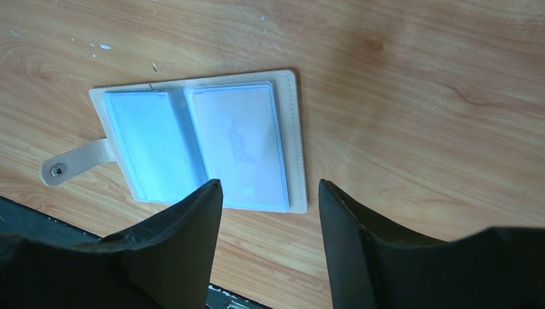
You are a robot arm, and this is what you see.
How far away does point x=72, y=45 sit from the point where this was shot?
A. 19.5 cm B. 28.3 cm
A.
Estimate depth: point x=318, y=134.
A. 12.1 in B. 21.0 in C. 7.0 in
C.
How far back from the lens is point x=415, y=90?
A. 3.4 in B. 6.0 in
B.
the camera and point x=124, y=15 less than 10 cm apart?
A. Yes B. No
B.
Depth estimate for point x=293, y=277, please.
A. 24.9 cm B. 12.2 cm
A.
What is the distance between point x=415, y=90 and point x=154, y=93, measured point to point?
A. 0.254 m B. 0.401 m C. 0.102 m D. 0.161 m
D.
